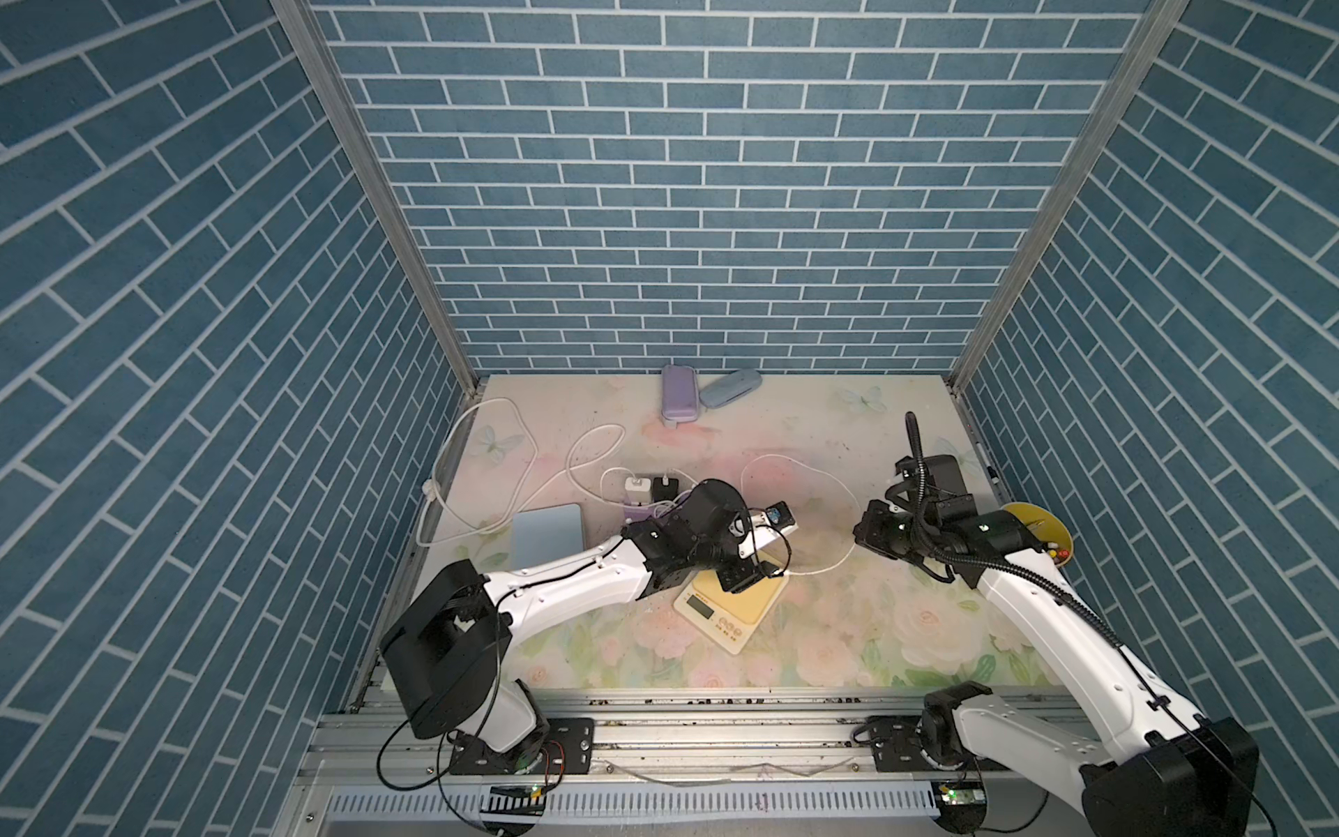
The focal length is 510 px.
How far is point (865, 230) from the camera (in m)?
0.979
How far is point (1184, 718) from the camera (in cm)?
40.6
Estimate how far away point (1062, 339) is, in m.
0.925
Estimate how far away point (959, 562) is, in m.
0.553
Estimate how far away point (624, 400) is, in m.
1.191
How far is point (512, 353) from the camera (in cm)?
121.3
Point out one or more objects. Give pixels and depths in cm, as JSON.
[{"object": "black charger adapter", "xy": [662, 492], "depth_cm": 95.0}, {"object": "white charger adapter", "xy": [639, 489], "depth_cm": 94.0}, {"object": "grey blue case", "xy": [738, 384], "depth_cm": 119.8}, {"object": "power strip white cord", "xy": [523, 497], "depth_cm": 101.7}, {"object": "purple case", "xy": [680, 395], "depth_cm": 117.6}]
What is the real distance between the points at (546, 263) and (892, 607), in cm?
91.3
